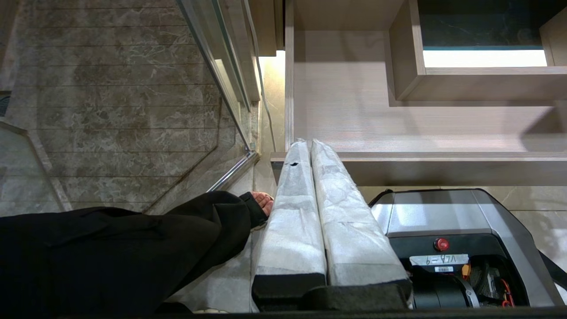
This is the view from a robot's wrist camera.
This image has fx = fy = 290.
I need to know which of the surface at (366, 91) and the surface at (164, 143) is farther from the camera.
surface at (164, 143)
Camera-wise, the surface at (75, 24) or the surface at (71, 166), which is closer?
surface at (71, 166)
How far does the camera sit from the surface at (110, 195)? Measure in mm. Digits only.
783
Tell me the distance from the viewpoint to the surface at (237, 199). Measure in mm. Digits only.
710
Please report the distance between the lens and the surface at (118, 39). Measure in mm. Digits only.
915
What's the length of the vector from the surface at (118, 39) to the surface at (164, 143)? Measure in mm. Digits only.
398
Distance between the surface at (75, 24) and the surface at (237, 199) please
Measure in mm. Digits only.
816
